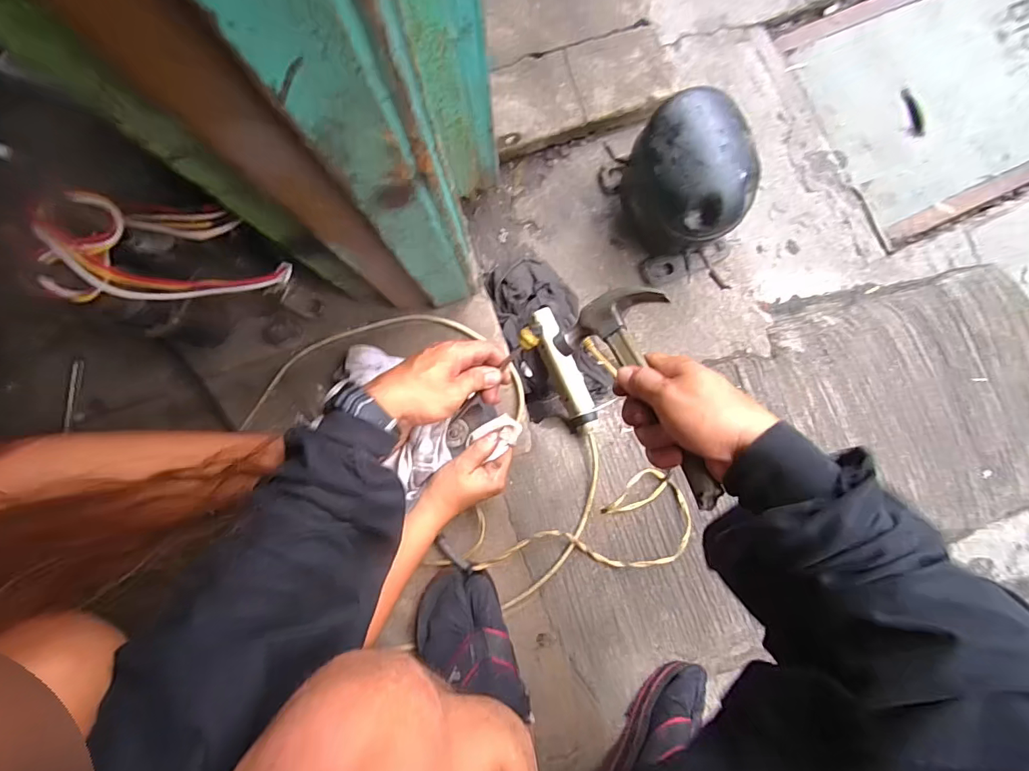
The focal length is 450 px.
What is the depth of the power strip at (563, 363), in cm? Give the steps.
Edges: (535, 310), (589, 426)
Real size ≈ 17.1 cm
Size in the image = √((589 − 535)² + (426 − 310)²) = 128 px
Depth = focal length × real size ÷ size in the image = 450 × 17.1 ÷ 128 = 60.1 cm
